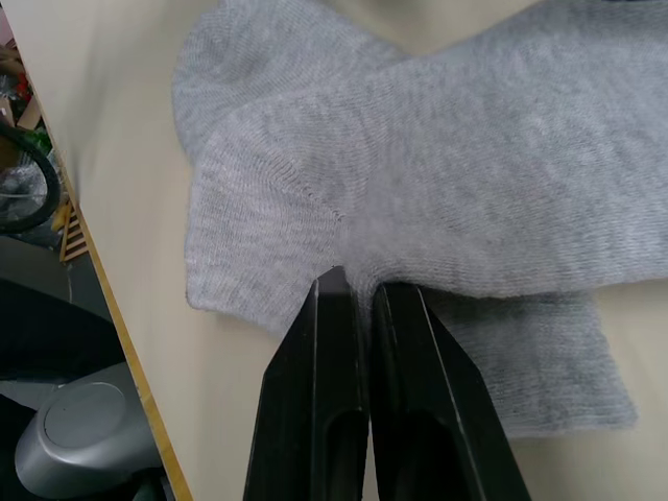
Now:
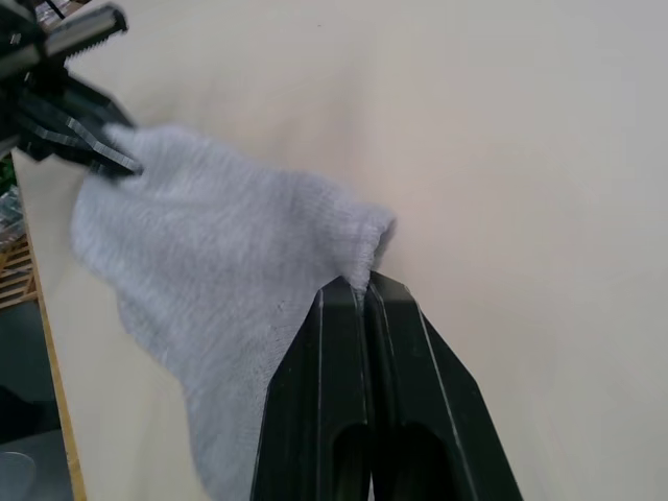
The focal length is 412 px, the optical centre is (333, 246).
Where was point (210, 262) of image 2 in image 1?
moved
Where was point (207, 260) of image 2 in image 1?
moved
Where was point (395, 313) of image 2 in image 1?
on the gripper
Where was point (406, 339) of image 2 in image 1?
on the gripper
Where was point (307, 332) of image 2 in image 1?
on the gripper
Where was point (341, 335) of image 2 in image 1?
on the gripper
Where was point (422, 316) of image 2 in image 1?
on the gripper
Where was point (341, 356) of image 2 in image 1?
on the gripper
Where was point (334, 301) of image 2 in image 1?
on the gripper
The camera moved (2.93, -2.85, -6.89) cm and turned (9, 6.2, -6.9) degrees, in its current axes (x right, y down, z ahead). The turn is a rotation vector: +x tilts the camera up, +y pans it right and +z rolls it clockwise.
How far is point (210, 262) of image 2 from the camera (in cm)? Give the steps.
In image 1: it moved, so can't triangulate
Depth by eye ≈ 14.0 cm
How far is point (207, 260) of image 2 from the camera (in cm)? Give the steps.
In image 1: it moved, so can't triangulate
Depth by eye ≈ 14.1 cm
